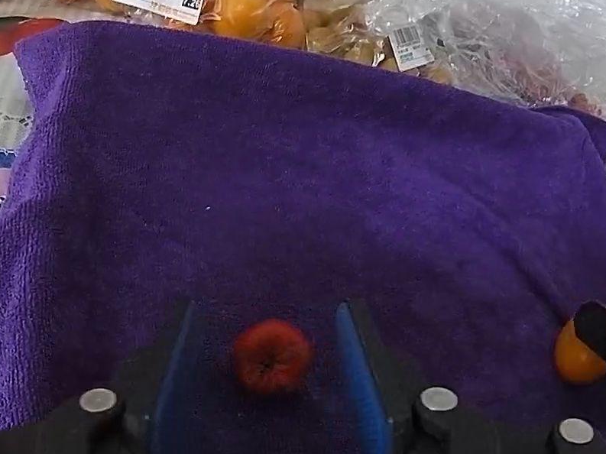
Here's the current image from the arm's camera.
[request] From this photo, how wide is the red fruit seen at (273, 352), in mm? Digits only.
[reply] 23
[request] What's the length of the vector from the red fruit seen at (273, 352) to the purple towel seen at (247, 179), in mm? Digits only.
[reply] 85
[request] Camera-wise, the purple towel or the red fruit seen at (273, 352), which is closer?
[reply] red fruit
